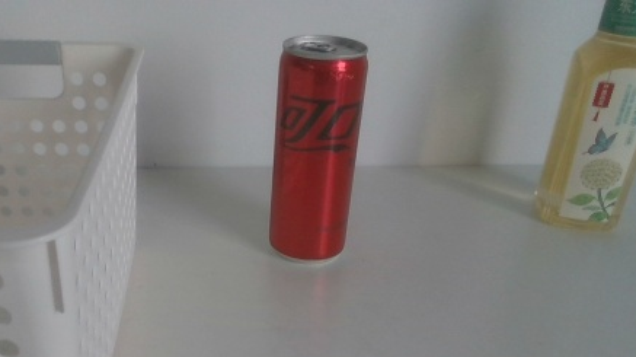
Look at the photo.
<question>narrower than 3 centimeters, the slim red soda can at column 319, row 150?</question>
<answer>no</answer>
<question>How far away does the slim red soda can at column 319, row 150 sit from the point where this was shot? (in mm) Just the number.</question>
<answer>416</answer>
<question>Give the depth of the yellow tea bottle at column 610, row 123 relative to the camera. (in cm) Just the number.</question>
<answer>48.0</answer>
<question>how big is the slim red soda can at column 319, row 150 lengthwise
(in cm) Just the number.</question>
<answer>15.1</answer>
